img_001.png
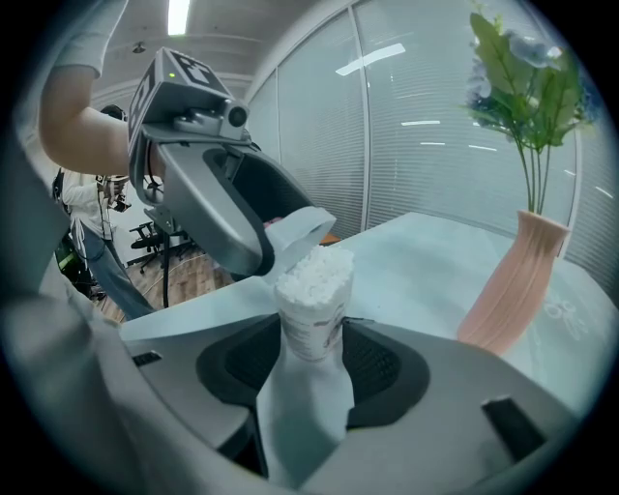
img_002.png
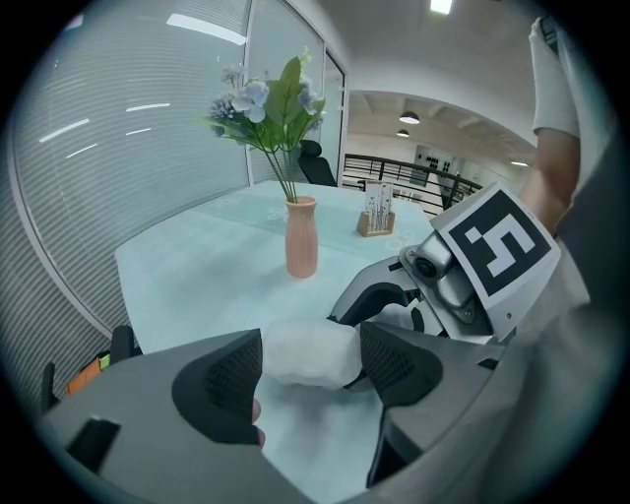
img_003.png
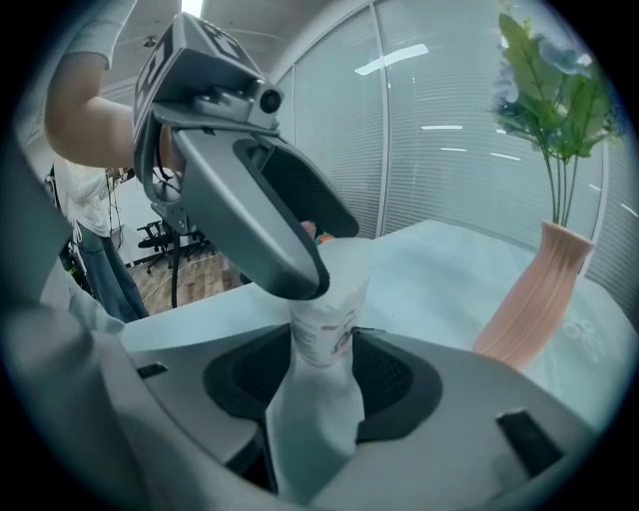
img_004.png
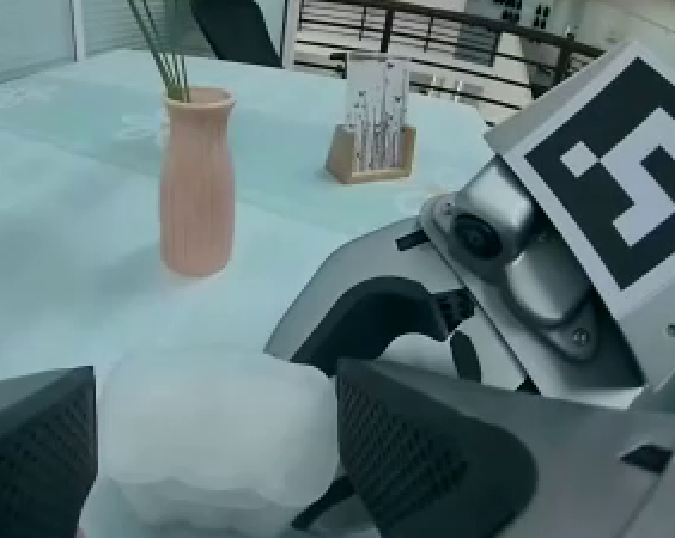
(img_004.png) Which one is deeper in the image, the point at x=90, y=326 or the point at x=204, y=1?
point at x=204, y=1
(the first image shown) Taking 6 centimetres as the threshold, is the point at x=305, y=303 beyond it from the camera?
yes
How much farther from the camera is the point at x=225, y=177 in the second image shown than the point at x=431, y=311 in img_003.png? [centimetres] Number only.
55.5
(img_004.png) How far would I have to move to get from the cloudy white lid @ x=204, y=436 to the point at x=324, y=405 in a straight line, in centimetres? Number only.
4.6
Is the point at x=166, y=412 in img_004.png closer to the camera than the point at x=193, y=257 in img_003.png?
yes
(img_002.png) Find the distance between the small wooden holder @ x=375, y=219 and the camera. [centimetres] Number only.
37.6
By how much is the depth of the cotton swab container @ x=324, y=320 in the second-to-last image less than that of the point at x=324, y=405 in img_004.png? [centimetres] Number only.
7.1
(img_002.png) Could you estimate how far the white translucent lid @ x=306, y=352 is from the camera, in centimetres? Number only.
10.7
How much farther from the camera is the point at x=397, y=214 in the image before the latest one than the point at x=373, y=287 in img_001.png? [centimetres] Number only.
60.7
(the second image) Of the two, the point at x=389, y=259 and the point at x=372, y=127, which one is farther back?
point at x=372, y=127
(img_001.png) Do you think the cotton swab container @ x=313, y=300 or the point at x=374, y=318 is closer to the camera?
cotton swab container @ x=313, y=300
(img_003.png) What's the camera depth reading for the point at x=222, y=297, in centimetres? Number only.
17.7
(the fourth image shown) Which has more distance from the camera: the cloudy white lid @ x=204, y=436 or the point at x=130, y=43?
point at x=130, y=43
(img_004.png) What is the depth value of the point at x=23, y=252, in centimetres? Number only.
21.7
